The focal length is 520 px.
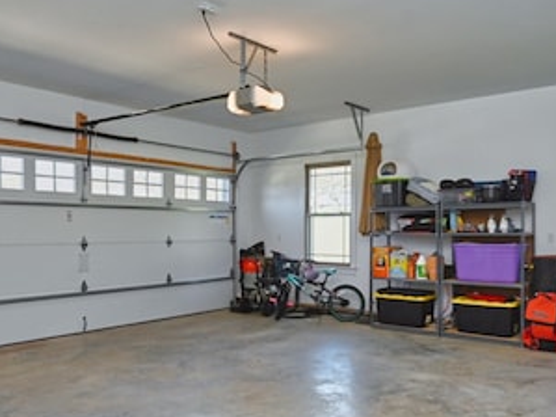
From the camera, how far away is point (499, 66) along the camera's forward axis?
4918 millimetres

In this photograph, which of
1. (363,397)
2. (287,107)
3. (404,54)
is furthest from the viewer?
(287,107)

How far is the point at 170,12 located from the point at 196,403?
9.13 feet

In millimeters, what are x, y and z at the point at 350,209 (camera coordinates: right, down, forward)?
(1060, 24, 7375)

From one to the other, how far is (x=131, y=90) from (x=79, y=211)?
5.15ft

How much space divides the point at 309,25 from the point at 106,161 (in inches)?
143

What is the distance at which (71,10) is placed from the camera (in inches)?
155

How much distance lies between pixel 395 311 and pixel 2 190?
14.9 feet

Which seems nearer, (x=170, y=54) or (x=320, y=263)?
(x=170, y=54)

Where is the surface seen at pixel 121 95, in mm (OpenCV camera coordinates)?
(-1778, -1292, 6322)

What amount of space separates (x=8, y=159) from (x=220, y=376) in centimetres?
342

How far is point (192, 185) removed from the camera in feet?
25.4

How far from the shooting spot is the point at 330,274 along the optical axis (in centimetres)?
733

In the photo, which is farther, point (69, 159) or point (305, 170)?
point (305, 170)

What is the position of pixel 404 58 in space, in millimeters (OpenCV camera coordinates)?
(1175, -1363, 4748)

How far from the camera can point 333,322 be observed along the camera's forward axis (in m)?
6.72

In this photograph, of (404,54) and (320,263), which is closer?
(404,54)

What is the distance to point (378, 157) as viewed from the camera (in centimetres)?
693

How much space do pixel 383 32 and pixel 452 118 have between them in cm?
258

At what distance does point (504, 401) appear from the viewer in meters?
3.55

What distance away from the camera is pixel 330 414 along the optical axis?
11.2ft

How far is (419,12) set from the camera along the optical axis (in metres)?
3.75

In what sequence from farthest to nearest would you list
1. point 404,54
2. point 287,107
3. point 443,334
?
point 287,107 > point 443,334 > point 404,54
